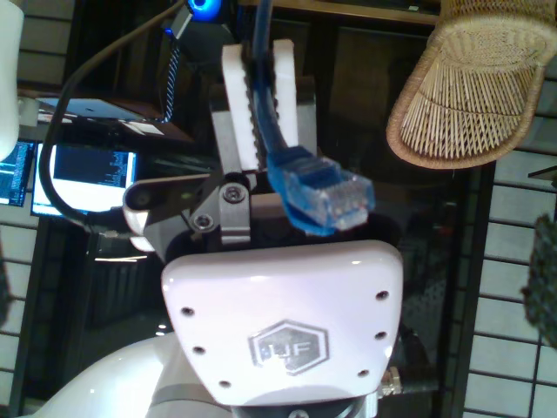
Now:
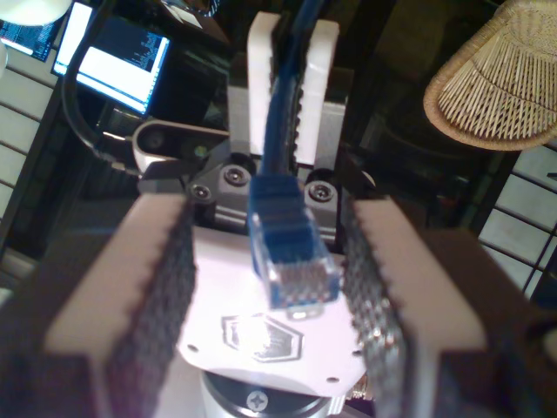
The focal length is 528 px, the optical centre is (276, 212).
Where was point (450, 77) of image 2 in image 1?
[405, 113]
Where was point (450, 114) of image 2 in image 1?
[416, 146]
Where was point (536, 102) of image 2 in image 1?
[493, 112]
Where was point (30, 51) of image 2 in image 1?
[7, 200]
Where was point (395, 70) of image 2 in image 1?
[354, 122]
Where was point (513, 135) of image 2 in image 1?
[482, 148]
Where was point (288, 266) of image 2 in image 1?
moved
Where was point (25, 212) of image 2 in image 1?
[36, 357]
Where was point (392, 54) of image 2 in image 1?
[346, 108]
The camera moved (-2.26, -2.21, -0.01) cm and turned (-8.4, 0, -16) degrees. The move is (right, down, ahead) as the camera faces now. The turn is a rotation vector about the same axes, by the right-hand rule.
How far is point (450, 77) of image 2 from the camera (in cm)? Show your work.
Match in image 1: (405, 113)
Lens distortion: small
With the camera's turn undone = (405, 113) rotated by (8.4, 0, 16) degrees = (443, 73)
Parallax in x = 443 − 450 = -7 px, too small to triangulate
Estimated depth ≈ 202.4 cm
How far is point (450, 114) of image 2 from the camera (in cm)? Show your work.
Match in image 1: (416, 146)
Lens distortion: small
With the camera's turn undone = (416, 146) rotated by (8.4, 0, 16) degrees = (443, 109)
Parallax in x = 443 − 450 = -7 px, too small to triangulate
Estimated depth ≈ 205.0 cm
